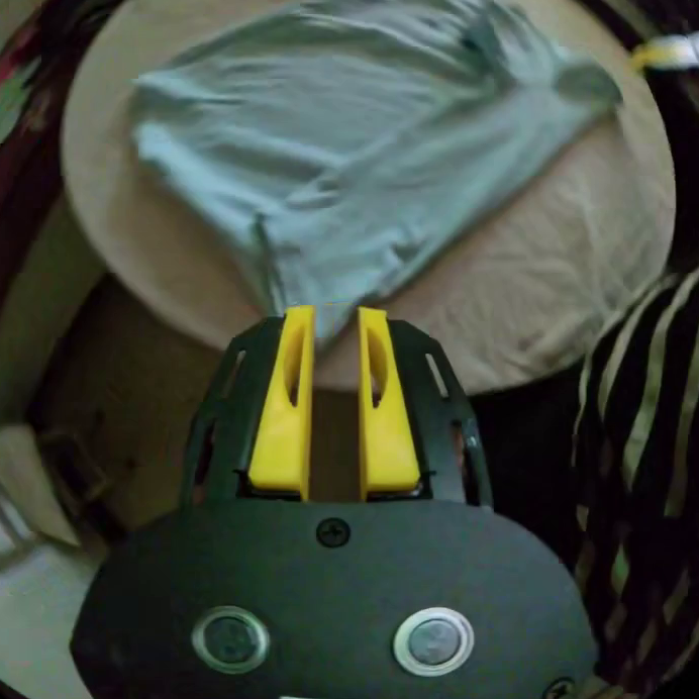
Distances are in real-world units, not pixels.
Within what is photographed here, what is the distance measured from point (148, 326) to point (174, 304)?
94.2 cm

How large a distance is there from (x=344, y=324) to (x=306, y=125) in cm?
16.2

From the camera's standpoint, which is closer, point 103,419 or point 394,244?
point 394,244

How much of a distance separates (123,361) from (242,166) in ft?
3.646

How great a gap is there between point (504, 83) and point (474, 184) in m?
0.138

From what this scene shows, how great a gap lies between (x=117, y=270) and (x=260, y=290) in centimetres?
14.3

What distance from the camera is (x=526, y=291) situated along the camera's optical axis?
0.205 m

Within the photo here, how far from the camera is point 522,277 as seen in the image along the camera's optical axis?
8.01 inches

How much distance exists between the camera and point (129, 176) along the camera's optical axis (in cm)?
18.1

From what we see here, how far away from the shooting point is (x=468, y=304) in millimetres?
206

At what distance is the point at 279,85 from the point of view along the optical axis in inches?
6.74

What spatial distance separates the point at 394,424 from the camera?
7.7 cm

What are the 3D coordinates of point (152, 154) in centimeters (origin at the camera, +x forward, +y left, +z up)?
(16.8, 16.9, 16.2)

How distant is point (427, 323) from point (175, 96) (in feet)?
1.013

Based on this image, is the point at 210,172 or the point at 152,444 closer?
the point at 210,172

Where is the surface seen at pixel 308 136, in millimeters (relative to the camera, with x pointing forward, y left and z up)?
(180, 31, 163)

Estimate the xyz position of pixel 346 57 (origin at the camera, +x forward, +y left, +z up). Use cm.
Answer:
(16.9, -0.1, 26.0)

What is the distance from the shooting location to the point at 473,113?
17.9 cm

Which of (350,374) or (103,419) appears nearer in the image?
(350,374)

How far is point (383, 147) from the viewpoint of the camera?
0.596ft

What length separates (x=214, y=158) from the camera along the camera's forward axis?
0.179 metres
